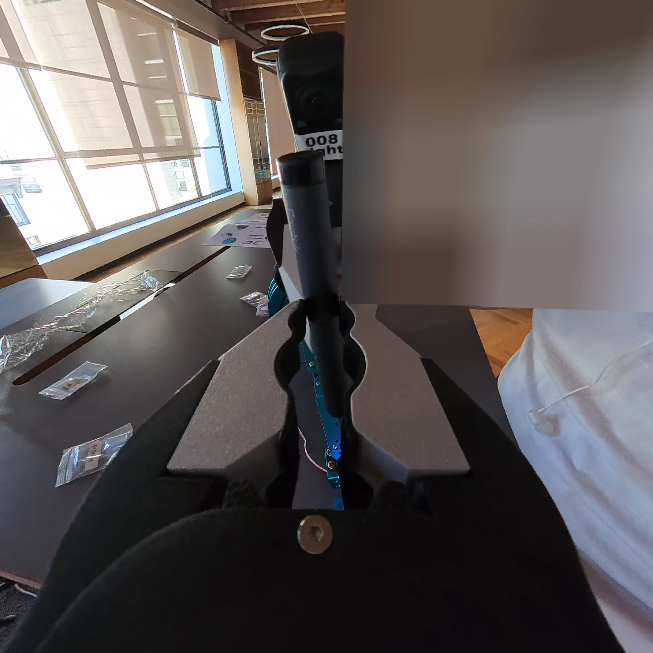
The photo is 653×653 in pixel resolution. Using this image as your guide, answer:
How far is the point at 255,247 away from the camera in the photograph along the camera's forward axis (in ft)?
2.67

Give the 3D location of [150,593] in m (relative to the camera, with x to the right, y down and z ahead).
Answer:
(-0.026, 0.040, 0.043)

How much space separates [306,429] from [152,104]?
5821 millimetres

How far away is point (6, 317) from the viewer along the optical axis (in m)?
1.33

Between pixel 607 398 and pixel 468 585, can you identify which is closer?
pixel 468 585

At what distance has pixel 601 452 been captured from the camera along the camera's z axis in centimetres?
21.0

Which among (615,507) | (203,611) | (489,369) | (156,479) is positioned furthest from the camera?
(489,369)

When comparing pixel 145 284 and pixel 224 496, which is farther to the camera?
pixel 145 284

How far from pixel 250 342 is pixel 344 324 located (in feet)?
0.14

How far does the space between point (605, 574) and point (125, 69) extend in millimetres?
5830

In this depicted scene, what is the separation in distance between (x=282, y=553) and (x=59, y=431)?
0.39 m

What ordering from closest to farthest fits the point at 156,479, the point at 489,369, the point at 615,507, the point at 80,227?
the point at 156,479 → the point at 615,507 → the point at 489,369 → the point at 80,227

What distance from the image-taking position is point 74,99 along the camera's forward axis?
332.3cm

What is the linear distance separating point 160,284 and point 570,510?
69.5cm

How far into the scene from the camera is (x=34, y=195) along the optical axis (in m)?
3.04

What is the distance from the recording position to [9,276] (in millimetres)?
2341

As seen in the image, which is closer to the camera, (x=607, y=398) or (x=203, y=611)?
(x=203, y=611)

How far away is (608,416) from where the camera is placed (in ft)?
0.69

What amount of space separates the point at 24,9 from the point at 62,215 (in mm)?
1831

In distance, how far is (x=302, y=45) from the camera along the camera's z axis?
16.7 cm

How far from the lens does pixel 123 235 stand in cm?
374.1

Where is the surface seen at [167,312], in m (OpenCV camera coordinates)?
(-0.283, -0.025, 0.522)

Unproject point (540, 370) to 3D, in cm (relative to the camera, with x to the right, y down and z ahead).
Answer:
(20.4, 4.2, 28.2)
